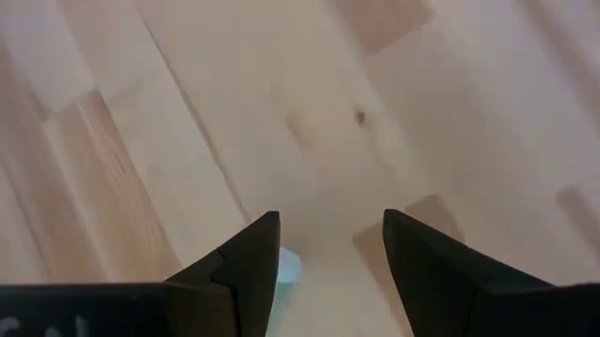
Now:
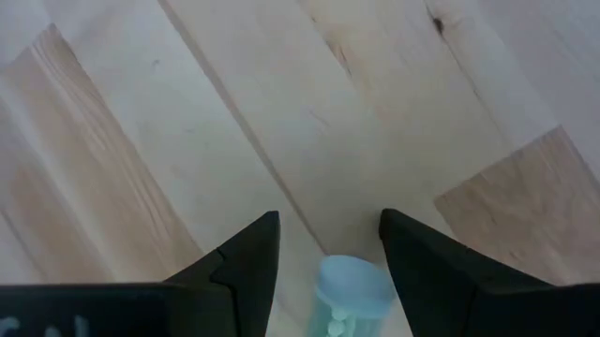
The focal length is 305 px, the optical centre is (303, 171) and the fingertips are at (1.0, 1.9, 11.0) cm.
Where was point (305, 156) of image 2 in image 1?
[265, 198]
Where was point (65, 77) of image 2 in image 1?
[100, 127]
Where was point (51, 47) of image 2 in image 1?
[93, 105]
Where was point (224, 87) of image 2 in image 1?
[213, 144]
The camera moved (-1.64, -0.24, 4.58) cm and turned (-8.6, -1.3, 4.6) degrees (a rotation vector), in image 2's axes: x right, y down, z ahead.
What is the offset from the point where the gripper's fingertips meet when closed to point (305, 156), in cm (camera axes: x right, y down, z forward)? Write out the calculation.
In image 1: (265, 198)
Lens distortion: small
Without the rotation = (265, 198) rotated by (8.6, 1.3, -4.6) degrees = (273, 155)
Disparity in x = 273 - 305 = -32 px
Pixels from centre = 273 - 303 = -30 px
Depth = (focal length * move right - pixels from centre * move ahead) / disparity = (305 * (-1.64) - (-30) * 4.58) / (-32) = (-500.2 - (-137.4)) / (-32) = -362.8 / (-32) = 11.3 cm
Right of the camera = (x - centre x) * depth / focal length = (305 - 303) * 11.3 / 305 = 0.1 cm
Down from the camera = (y - centre y) * depth / focal length = (156 - 171) * 11.3 / 305 = -0.6 cm
From the fingertips = (right, down, depth) - fingertips = (0.1, -0.6, 11.3) - (1.0, 1.9, 11.0) = (-0.9, -2.5, 0.3) cm
Would the fingertips close on that exact spot? no
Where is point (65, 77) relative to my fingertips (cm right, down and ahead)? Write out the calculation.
In image 1: (100, 127)
Lens distortion: small
Without the rotation = (100, 127) rotated by (8.6, 1.3, -4.6) degrees = (99, 97)
Disparity in x = 99 - 65 = 34 px
Pixels from centre = 99 - 303 = -204 px
Depth = (focal length * move right - pixels from centre * move ahead) / disparity = (305 * (-1.64) - (-204) * 4.58) / 34 = (-500.2 - (-934.32)) / 34 = 434.12 / 34 = 12.8 cm
Right of the camera = (x - centre x) * depth / focal length = (65 - 303) * 12.8 / 305 = -10.0 cm
Down from the camera = (y - centre y) * depth / focal length = (77 - 171) * 12.8 / 305 = -3.9 cm
From the fingertips = (right, down, depth) - fingertips = (-10.0, -3.9, 12.8) - (1.0, 1.9, 11.0) = (-11.0, -5.8, 1.8) cm
Would the fingertips close on that exact spot? no
